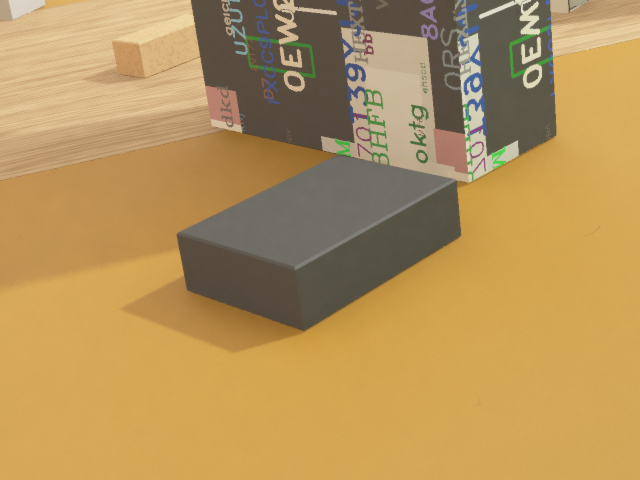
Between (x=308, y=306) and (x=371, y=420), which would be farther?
(x=308, y=306)

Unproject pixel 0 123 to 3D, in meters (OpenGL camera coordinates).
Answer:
(-0.174, 0.064, -0.666)

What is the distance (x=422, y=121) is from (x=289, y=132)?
86 millimetres

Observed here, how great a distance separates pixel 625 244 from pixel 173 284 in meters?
0.164

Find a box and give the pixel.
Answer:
(157, 48)

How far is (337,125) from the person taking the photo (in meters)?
0.546

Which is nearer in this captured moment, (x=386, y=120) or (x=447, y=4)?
(x=447, y=4)

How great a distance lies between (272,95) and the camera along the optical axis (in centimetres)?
57.0

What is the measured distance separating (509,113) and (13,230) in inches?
8.48

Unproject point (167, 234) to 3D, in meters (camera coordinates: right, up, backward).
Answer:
(-0.062, 0.002, -0.494)

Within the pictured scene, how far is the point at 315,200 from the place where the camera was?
1.455 ft

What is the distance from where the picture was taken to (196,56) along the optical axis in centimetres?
73.8

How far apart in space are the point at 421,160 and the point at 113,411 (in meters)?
0.198

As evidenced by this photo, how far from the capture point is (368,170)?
0.464 m

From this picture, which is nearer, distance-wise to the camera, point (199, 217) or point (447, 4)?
point (447, 4)

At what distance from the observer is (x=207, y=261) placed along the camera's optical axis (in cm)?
42.6

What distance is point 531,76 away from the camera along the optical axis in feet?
1.696

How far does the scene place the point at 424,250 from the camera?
17.35 inches
